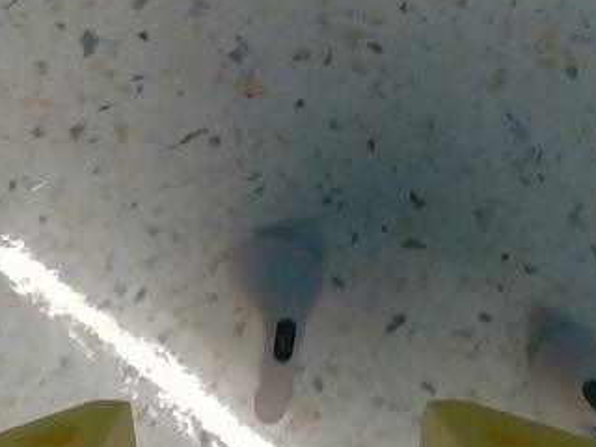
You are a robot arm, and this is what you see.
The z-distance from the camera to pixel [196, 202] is 12.9 cm.
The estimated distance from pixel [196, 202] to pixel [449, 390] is 5.5 cm.
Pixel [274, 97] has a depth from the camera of 12.4 cm.
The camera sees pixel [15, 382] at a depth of 13.8 cm.
